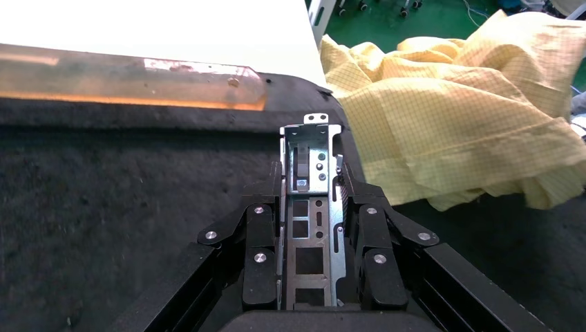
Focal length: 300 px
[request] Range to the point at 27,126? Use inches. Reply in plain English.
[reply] The point at 27,126 is at a depth of 7.0 inches.
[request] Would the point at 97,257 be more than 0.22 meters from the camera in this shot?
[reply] No
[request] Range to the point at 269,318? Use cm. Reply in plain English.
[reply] In camera coordinates, the point at 269,318 has a depth of 6.3 centimeters.
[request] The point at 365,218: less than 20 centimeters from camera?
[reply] Yes
